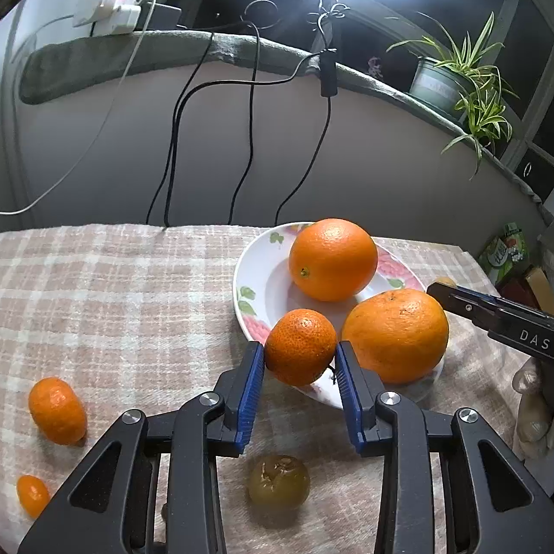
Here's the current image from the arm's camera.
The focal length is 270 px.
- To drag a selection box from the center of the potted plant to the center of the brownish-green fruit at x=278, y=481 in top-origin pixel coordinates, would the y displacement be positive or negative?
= positive
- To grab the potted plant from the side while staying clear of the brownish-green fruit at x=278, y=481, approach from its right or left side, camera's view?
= right
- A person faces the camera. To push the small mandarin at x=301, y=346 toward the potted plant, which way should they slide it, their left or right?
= left
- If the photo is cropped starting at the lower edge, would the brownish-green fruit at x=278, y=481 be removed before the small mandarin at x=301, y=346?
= yes
